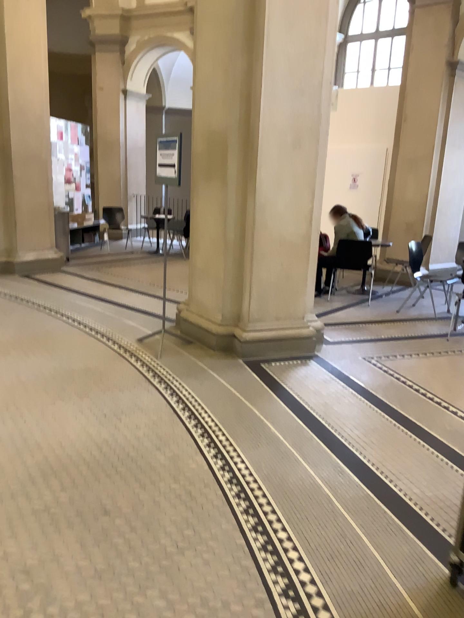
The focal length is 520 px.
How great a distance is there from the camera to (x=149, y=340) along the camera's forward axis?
15.6ft

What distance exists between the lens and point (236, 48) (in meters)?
4.10

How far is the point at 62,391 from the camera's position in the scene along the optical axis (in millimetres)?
3611

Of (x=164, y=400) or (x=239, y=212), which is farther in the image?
(x=239, y=212)

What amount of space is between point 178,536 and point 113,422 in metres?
1.13

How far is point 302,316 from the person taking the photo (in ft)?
14.9

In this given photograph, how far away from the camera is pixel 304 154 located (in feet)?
14.0

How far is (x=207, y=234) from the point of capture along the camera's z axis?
464 centimetres

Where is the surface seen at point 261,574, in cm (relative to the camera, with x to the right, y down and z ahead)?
(11, 104, 201)

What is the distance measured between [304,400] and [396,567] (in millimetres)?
1616

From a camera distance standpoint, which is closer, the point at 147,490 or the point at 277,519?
the point at 277,519

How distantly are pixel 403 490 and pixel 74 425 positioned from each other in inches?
75.2

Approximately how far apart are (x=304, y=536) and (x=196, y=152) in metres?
3.39

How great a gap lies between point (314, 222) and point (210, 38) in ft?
5.79

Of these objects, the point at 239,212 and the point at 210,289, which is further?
the point at 210,289

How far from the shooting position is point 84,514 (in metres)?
2.33

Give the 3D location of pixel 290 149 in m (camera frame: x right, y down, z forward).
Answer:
(0.46, -1.27, 4.14)

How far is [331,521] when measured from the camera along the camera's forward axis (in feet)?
7.70

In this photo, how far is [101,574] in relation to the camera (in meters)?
1.99

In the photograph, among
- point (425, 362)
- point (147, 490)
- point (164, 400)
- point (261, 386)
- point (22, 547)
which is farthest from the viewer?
point (425, 362)

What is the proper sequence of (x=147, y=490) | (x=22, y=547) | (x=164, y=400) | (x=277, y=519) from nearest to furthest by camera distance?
1. (x=22, y=547)
2. (x=277, y=519)
3. (x=147, y=490)
4. (x=164, y=400)

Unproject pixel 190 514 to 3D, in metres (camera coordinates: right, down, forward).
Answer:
(-0.19, 0.95, 2.36)

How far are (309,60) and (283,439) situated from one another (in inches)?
114
